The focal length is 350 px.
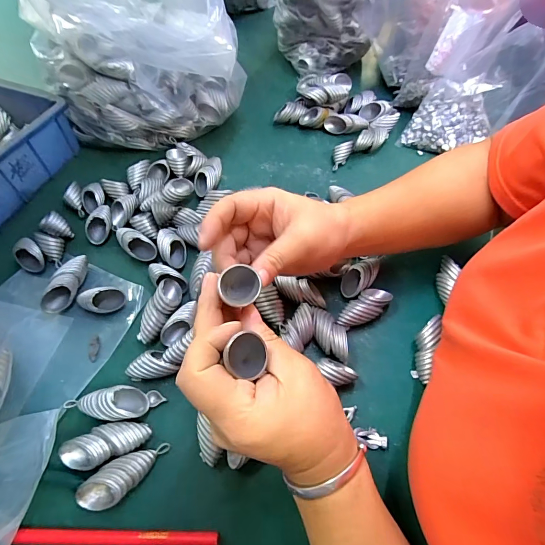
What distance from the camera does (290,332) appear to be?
1.052ft

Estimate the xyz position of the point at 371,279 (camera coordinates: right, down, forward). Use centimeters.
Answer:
(10.4, 0.7, 36.1)

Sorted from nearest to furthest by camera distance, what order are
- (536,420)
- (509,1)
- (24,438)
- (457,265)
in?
(536,420) < (24,438) < (457,265) < (509,1)

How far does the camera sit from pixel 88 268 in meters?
0.382

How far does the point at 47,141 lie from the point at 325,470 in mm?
470

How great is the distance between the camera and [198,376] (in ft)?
0.551

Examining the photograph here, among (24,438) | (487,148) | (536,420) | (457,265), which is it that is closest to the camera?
(536,420)

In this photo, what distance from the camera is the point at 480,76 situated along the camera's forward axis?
1.464ft

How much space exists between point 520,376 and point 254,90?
555mm

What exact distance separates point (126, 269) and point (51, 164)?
19.4 centimetres

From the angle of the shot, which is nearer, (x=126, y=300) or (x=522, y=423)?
(x=522, y=423)

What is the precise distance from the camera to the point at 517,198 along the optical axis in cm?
27.5

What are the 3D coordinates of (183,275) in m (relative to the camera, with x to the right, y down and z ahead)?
(-0.096, 0.003, 0.373)

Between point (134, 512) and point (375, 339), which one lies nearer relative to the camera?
point (134, 512)

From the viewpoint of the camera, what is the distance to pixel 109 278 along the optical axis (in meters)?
0.374

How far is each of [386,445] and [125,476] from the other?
0.207 m

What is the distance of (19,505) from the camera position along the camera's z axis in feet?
0.806

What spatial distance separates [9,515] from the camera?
24.1cm

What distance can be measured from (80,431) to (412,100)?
0.579m

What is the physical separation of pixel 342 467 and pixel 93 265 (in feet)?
1.069

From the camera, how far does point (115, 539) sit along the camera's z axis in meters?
0.250

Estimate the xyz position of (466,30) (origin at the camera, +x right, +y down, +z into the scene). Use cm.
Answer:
(25.0, -31.2, 44.6)

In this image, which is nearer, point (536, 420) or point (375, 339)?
point (536, 420)
